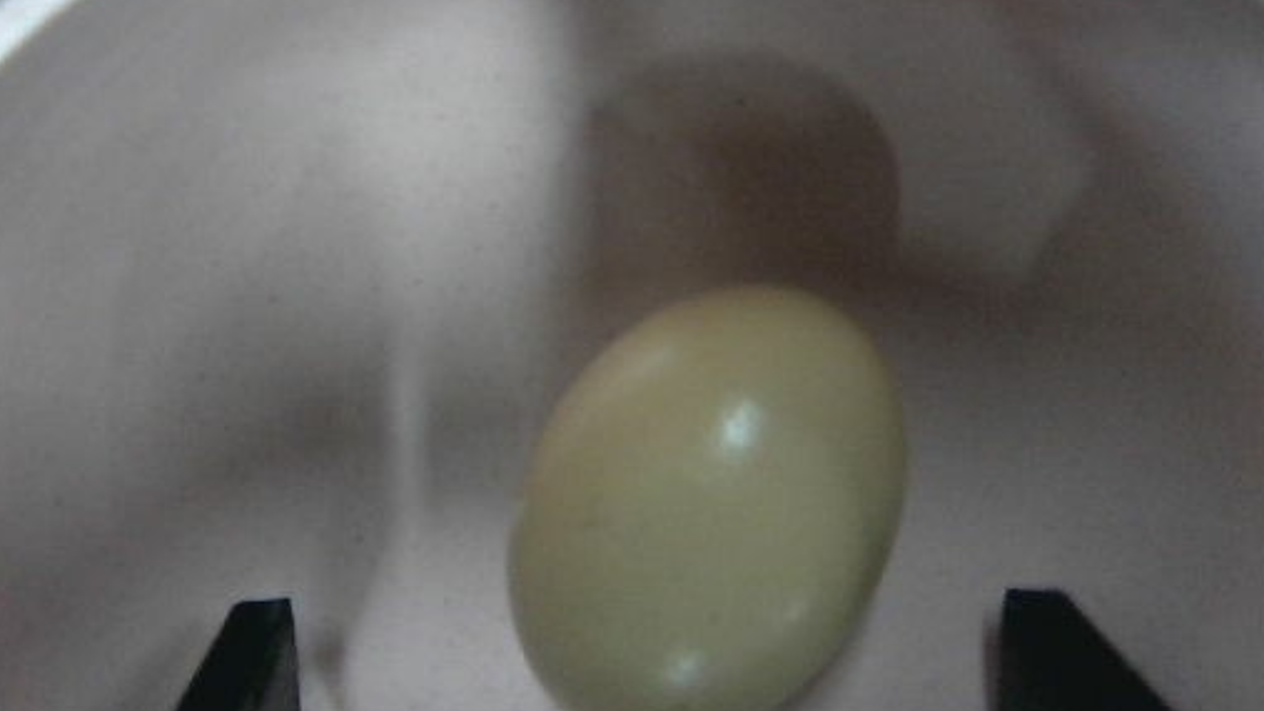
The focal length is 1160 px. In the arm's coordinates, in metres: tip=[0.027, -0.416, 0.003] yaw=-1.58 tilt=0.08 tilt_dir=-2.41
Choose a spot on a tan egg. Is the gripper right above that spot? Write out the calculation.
Tan egg: pixel (711, 500)
Going straight down, the gripper lands at: (639, 626)
Gap right in the picture ~ 0.006 m
Gap up in the picture ~ 0.029 m
Picture right, in the arm's axes = (cos(yaw), sin(yaw)) = (cos(-1.58), sin(-1.58)) = (-0.009, -1.000)
Picture up, in the arm's axes = (-sin(yaw), cos(yaw)) = (1.000, -0.009)
Move = gap right * picture right + gap up * picture up = 0.006 * (-0.009, -1.000) + 0.029 * (1.000, -0.009) = (0.029, -0.006) m
New position = tip + move = (0.027, -0.416) + (0.029, -0.006) = (0.056, -0.422) m
Length of the move = sqrt(0.029**2 + (-0.006)**2) = 0.030 m
Lined up (within 0.02 m)? 0.030 >= 0.02, so no
